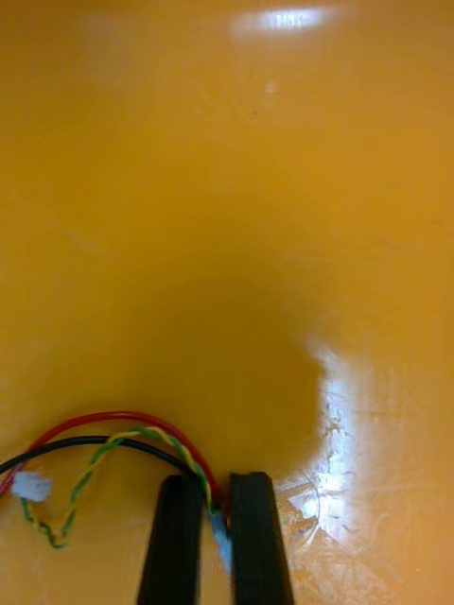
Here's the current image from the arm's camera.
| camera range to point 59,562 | 9cm |
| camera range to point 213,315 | 9cm |
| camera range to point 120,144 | 8cm |
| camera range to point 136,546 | 9cm |
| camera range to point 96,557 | 9cm |
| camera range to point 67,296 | 8cm |
